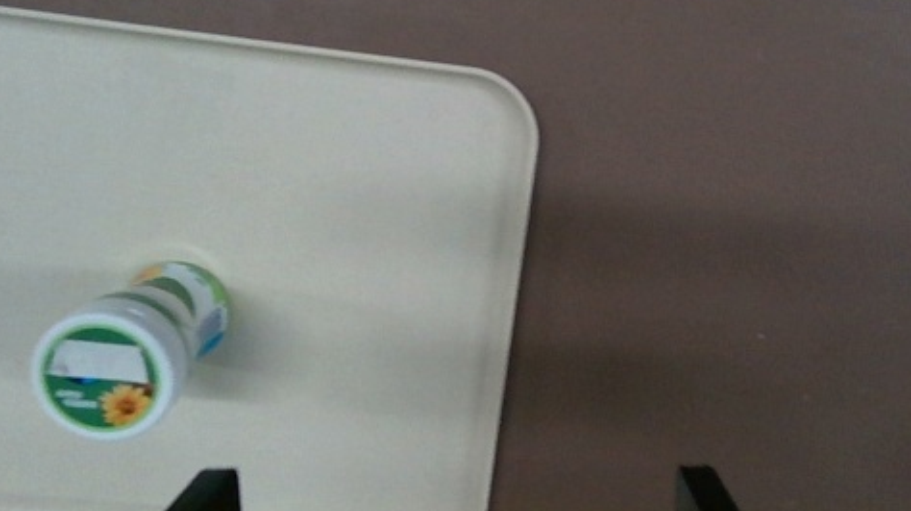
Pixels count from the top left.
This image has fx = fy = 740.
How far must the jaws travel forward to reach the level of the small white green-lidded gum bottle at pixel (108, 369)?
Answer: 12.8 centimeters.
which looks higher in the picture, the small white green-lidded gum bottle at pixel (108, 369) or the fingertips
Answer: The small white green-lidded gum bottle at pixel (108, 369).
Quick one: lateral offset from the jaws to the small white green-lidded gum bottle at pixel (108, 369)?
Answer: Left 14.6 centimeters.
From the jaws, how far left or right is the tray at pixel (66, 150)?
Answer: Left 20.3 centimeters.
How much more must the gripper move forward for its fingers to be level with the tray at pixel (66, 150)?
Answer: 20.6 centimeters.
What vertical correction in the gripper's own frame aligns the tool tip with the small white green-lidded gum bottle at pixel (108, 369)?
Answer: Down 2.2 centimeters.
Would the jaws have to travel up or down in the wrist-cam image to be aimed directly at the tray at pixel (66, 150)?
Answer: Up.
